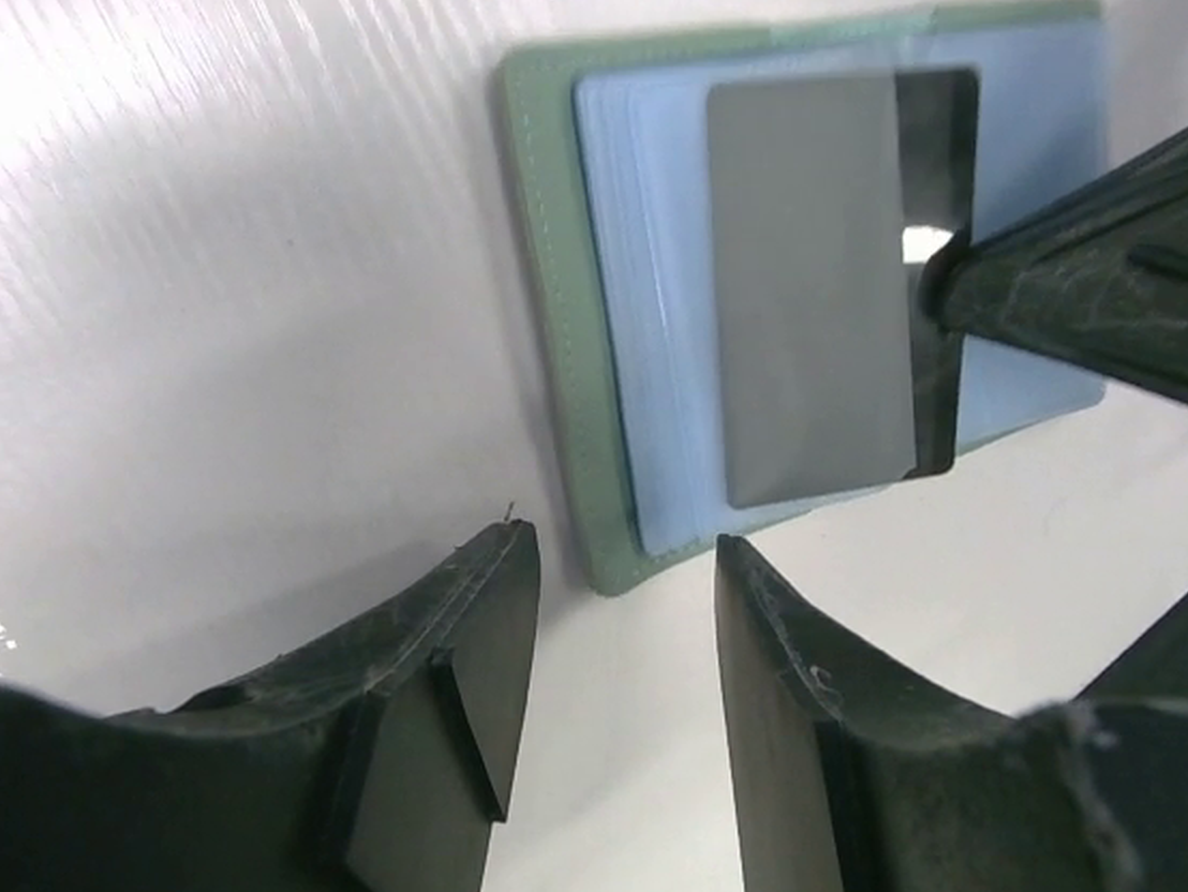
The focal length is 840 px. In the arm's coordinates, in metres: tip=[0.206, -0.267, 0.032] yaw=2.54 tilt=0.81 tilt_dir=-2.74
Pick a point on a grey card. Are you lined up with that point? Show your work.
Grey card: pixel (813, 305)
Where the gripper would land, going straight down: (576, 507)
Offset right in the image ≈ 0.048 m
Offset up in the image ≈ 0.038 m
Image right, in the arm's axes = (cos(yaw), sin(yaw)) = (cos(2.54), sin(2.54)) = (-0.824, 0.566)
Image up, in the arm's axes = (-sin(yaw), cos(yaw)) = (-0.566, -0.824)
Move = offset right × image right + offset up × image up = 0.048 × (-0.824, 0.566) + 0.038 × (-0.566, -0.824) = (-0.061, -0.004) m
Target = tip + move = (0.206, -0.267) + (-0.061, -0.004) = (0.145, -0.271) m
Length of the move = √((-0.061)² + (-0.004)²) = 0.061 m
Lined up (within 0.02 m)? 0.061 ≥ 0.02, so no
